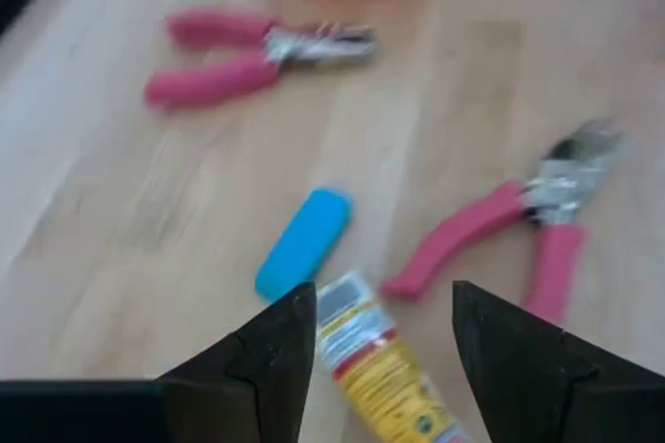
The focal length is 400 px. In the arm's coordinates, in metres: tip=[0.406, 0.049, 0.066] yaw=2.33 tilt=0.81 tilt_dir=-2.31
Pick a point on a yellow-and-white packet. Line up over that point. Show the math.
Yellow-and-white packet: pixel (381, 368)
Spot straight below the gripper: (381, 329)
Gap right in the picture ≈ 0.000 m
Gap up in the picture ≈ -0.013 m
Picture right, in the arm's axes = (cos(yaw), sin(yaw)) = (cos(2.33), sin(2.33)) = (-0.688, 0.725)
Picture up, in the arm's axes = (-sin(yaw), cos(yaw)) = (-0.725, -0.688)
Move = gap right * picture right + gap up * picture up = 0.000 * (-0.688, 0.725) + (-0.013) * (-0.725, -0.688) = (0.009, 0.009) m
Target = tip + move = (0.406, 0.049) + (0.009, 0.009) = (0.415, 0.058) m
Length of the move = sqrt(0.009^2 + 0.009^2) = 0.013 m
Lined up before the move (within 0.02 m)? 0.013 < 0.02, so yes
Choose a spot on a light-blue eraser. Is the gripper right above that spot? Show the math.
Light-blue eraser: pixel (304, 240)
Spot straight below the gripper: (381, 329)
Gap right in the picture ≈ -0.031 m
Gap up in the picture ≈ 0.041 m
Picture right, in the arm's axes = (cos(yaw), sin(yaw)) = (cos(2.33), sin(2.33)) = (-0.688, 0.725)
Picture up, in the arm's axes = (-sin(yaw), cos(yaw)) = (-0.725, -0.688)
Move = gap right * picture right + gap up * picture up = -0.031 * (-0.688, 0.725) + 0.041 * (-0.725, -0.688) = (-0.008, -0.051) m
Target = tip + move = (0.406, 0.049) + (-0.008, -0.051) = (0.398, -0.002) m
Length of the move = sqrt((-0.008)^2 + (-0.051)^2) = 0.052 m
Lined up (within 0.02 m)? 0.052 >= 0.02, so no
